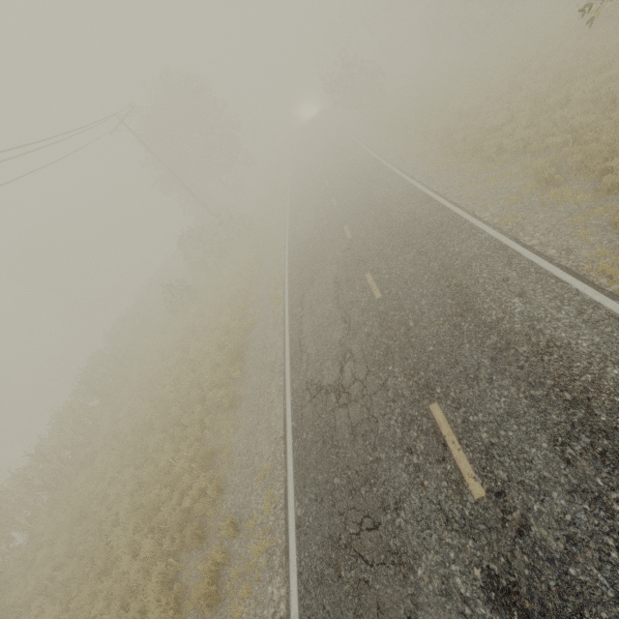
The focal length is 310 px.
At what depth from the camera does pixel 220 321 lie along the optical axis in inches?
646

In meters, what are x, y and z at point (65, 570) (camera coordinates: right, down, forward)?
(-7.55, 8.05, 9.56)

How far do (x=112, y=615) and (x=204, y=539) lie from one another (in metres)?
2.71

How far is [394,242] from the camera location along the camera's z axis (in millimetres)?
11336

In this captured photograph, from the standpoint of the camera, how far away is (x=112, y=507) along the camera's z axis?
10898 millimetres

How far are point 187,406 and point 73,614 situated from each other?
5.98 meters

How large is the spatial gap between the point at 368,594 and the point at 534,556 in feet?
8.03

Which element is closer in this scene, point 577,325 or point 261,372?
point 577,325

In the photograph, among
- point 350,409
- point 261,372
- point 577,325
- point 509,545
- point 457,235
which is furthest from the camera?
point 261,372

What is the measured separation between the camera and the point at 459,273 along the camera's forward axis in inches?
328

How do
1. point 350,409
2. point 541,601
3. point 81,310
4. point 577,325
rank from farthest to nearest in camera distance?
1. point 81,310
2. point 350,409
3. point 577,325
4. point 541,601

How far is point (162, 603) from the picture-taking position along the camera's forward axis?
6453 mm

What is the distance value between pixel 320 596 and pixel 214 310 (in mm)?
15036

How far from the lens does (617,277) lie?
5945 millimetres

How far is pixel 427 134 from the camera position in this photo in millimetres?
17688

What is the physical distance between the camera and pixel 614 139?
860 cm

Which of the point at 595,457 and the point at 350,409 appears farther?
the point at 350,409

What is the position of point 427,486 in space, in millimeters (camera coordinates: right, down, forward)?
(1993, 2994, 5250)

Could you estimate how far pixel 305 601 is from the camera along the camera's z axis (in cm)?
524

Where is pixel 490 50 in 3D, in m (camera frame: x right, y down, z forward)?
(12.54, -17.89, 21.41)

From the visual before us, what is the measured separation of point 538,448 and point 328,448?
3942 mm
